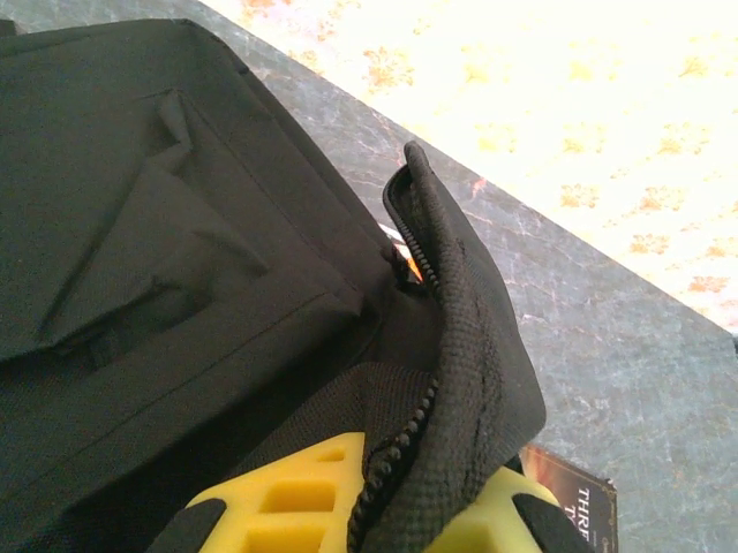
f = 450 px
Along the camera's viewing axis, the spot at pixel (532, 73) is 432 millimeters out.
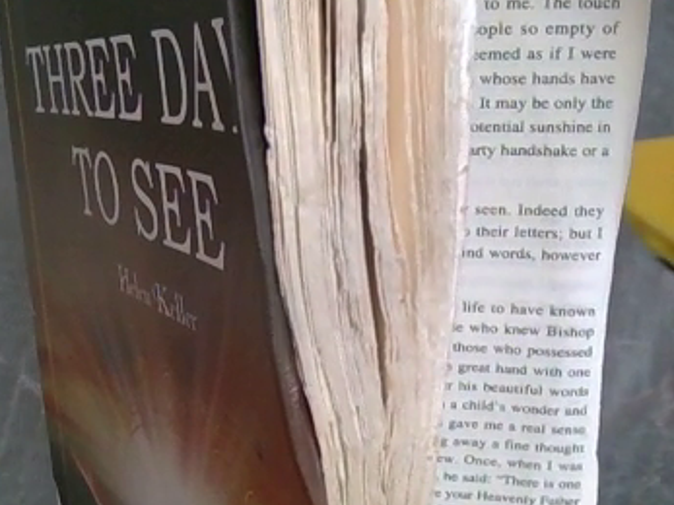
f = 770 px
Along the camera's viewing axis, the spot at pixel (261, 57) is 70 millimeters out.
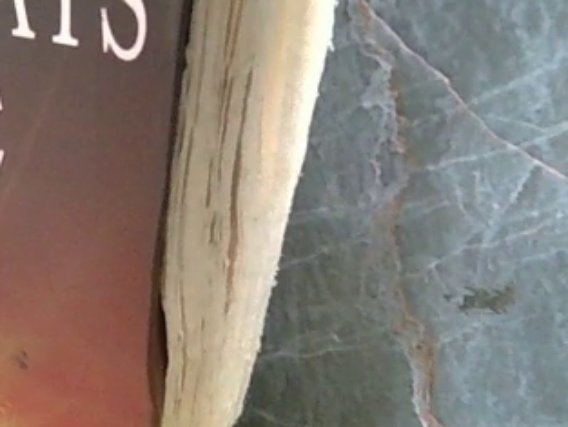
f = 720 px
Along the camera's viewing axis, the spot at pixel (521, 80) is 90 millimeters out.
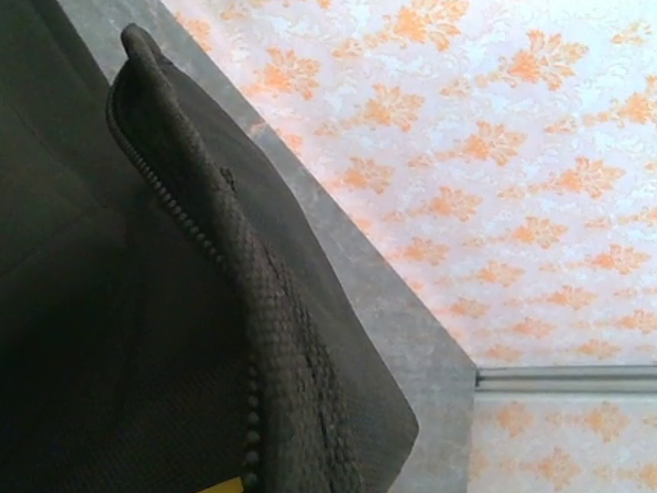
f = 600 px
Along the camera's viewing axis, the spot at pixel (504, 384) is 936 millimeters out.
